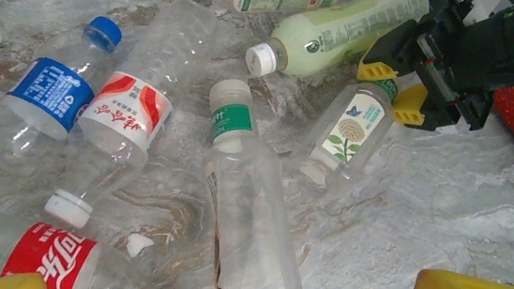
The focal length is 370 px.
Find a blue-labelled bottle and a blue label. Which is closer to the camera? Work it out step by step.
Blue-labelled bottle: pixel (27, 126), depth: about 32.9 cm
Blue label: pixel (52, 87), depth: about 28.5 cm
Depths: 28.5 < 32.9
Closer to the camera: blue label
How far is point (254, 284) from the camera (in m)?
0.24
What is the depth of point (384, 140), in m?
0.40
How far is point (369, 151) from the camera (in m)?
0.34
